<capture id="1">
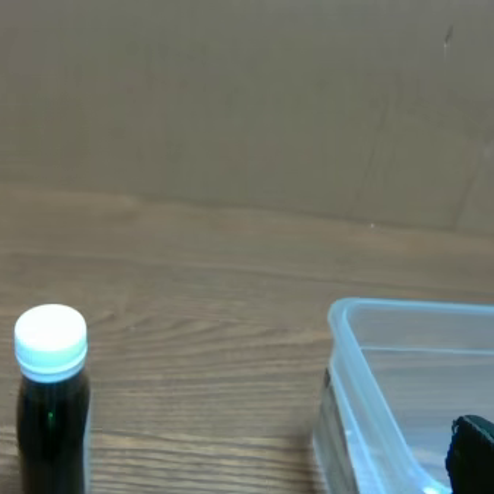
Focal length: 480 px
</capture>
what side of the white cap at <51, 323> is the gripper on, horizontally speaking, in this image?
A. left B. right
B
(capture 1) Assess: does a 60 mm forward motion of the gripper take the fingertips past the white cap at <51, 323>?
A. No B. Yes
A
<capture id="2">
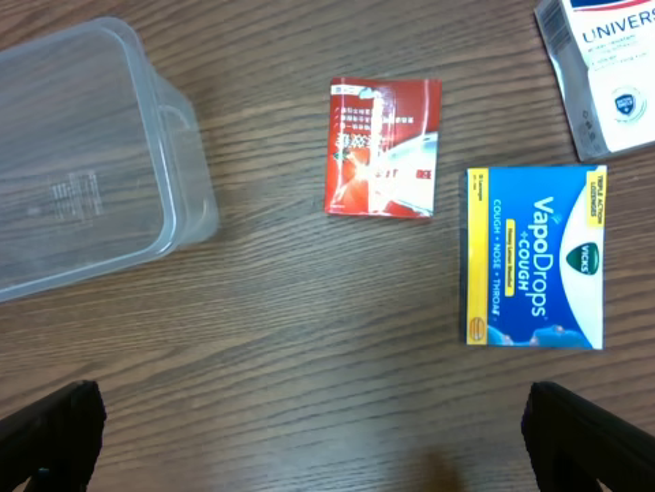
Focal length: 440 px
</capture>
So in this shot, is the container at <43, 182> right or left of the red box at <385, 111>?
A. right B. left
B
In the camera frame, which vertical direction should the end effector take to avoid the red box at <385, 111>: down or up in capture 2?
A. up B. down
B
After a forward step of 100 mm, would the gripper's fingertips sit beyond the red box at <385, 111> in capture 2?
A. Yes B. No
B
